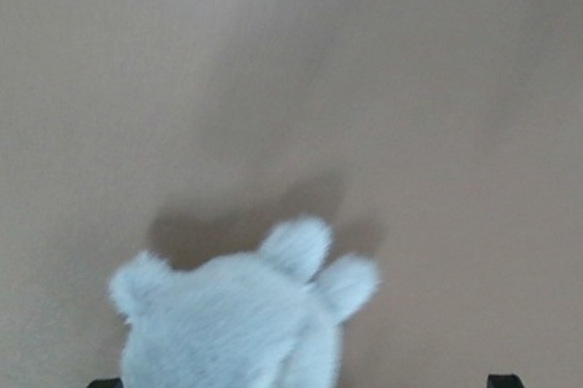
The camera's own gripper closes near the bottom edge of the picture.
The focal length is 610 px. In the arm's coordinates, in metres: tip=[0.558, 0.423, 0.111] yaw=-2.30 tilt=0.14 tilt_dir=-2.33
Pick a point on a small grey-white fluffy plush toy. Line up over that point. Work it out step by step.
Small grey-white fluffy plush toy: at (240, 374)
Where the gripper would land: (293, 313)
Offset right in the image ~ -0.019 m
Offset up in the image ~ -0.017 m
Image right, in the arm's axes = (cos(yaw), sin(yaw)) = (cos(-2.30), sin(-2.30)) = (-0.666, -0.746)
Image up, in the arm's axes = (-sin(yaw), cos(yaw)) = (0.746, -0.666)
Move = offset right * image right + offset up * image up = -0.019 * (-0.666, -0.746) + (-0.017) * (0.746, -0.666) = (0.000, 0.025) m
Goal = tip + move = (0.558, 0.423) + (0.000, 0.025) = (0.558, 0.448) m
Distance to move = sqrt(0.000**2 + 0.025**2) = 0.025 m
Lined up before the move (within 0.02 m)? 0.025 >= 0.02, so no
